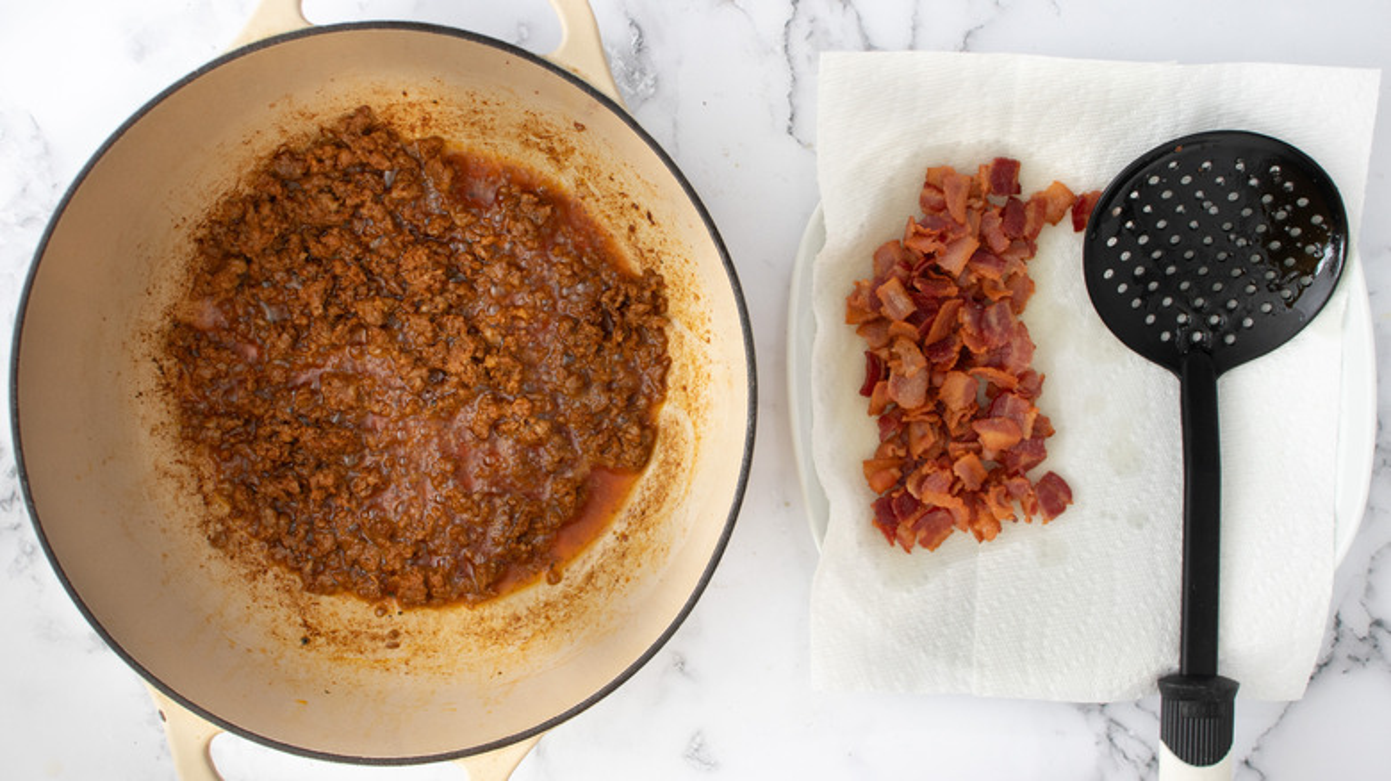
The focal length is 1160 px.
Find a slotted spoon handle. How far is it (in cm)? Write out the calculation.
Pixel: (1202, 557)
Edges: (1199, 774), (1202, 350)
Apparent size = √((1202 − 1199)² + (774 − 350)²) = 424 px
Real size ≈ 16.8 cm
Depth = focal length × real size / apparent size = 1160 × 16.8 / 424 = 46.0 cm
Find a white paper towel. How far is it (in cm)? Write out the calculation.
Pixel: (1090, 394)
Edges: (1063, 63), (1090, 699)
Apparent size = √((1090 − 1063)² + (699 − 63)²) = 637 px
Real size ≈ 25.9 cm
Depth = focal length × real size / apparent size = 1160 × 25.9 / 637 = 47.2 cm
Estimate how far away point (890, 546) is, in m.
0.47
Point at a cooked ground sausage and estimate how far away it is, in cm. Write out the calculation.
Pixel: (409, 368)
Edges: (170, 328), (658, 403)
Apparent size = √((658 − 170)² + (403 − 328)²) = 494 px
Real size ≈ 21.1 cm
Depth = focal length × real size / apparent size = 1160 × 21.1 / 494 = 49.5 cm
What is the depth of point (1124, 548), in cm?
47.7
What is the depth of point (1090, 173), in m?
0.47
